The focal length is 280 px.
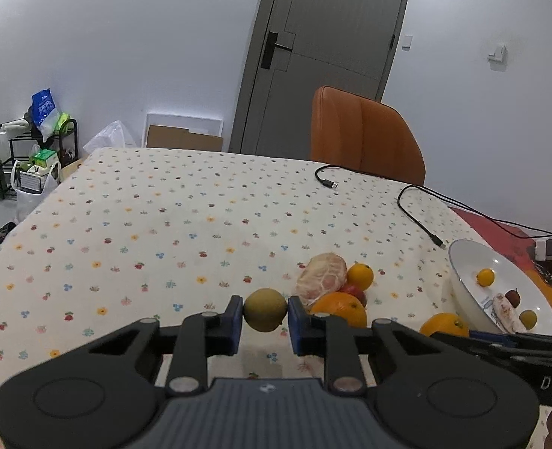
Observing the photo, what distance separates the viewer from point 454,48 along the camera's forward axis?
3.166ft

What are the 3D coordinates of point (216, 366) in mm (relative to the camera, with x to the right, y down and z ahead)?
(-35, 85, 150)

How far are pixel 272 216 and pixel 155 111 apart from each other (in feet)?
4.78

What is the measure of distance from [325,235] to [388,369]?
24.3 cm

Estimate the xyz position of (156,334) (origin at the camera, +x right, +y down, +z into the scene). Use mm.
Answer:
(-42, 38, 86)

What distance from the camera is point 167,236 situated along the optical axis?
0.799ft

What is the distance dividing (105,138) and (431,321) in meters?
1.57

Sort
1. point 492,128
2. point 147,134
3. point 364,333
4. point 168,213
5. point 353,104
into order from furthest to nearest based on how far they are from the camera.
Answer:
point 147,134 → point 492,128 → point 353,104 → point 168,213 → point 364,333

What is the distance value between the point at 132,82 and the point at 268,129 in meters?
0.86

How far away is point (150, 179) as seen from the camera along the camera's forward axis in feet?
1.08

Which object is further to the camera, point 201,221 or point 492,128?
point 492,128

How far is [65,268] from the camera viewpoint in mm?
174

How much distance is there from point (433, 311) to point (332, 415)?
0.24 m

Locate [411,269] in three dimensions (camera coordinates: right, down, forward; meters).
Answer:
(0.152, 0.049, 0.286)

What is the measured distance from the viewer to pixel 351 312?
169mm

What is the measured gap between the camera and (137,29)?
44.43 inches

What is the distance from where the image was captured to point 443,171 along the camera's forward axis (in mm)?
1126

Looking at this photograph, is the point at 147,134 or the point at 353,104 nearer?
the point at 353,104

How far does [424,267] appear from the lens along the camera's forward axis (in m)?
0.30

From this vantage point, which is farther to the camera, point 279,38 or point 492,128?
point 279,38

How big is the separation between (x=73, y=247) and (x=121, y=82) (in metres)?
1.54

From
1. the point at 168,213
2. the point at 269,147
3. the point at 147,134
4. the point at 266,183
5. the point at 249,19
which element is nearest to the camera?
the point at 168,213

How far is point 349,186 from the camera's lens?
46.0 cm
